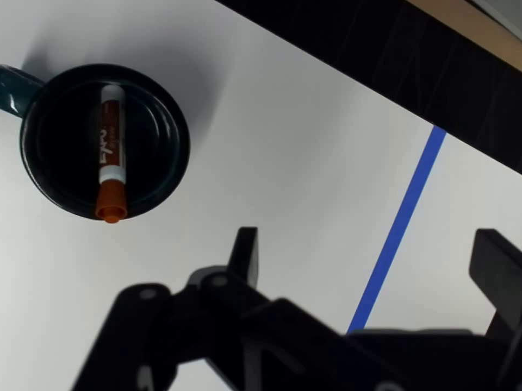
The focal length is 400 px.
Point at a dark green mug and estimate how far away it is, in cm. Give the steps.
Location: (56, 105)
Edges: (86, 65), (87, 218)
Span in pixels = √((87 − 86)² + (218 − 65)²) = 153 px
True span ≈ 10.0 cm
Distance from the camera = focal length × true span ÷ span in pixels = 400 × 10.0 ÷ 153 = 26.1 cm
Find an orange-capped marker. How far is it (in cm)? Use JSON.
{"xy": [112, 205], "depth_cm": 25.9}
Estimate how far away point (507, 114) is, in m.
1.611
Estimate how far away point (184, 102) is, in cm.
36.6
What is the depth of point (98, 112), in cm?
32.8
